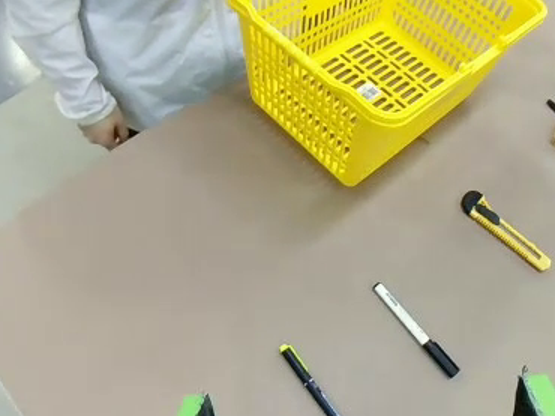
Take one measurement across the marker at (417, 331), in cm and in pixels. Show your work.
Physical span ≈ 13.7 cm
Endpoints: (375, 284), (455, 374)
Span in the image = sqrt((455 - 375)^2 + (374 - 284)^2) = 120 px
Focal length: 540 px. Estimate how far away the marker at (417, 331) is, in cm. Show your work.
Distance = focal length * physical span / span in the image = 540 * 13.7 / 120 = 61.6 cm
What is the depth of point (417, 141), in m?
0.731
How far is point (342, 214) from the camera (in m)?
0.658
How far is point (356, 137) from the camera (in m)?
0.554
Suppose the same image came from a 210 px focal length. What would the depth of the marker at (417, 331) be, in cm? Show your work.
Distance = focal length * physical span / span in the image = 210 * 13.7 / 120 = 24.0 cm
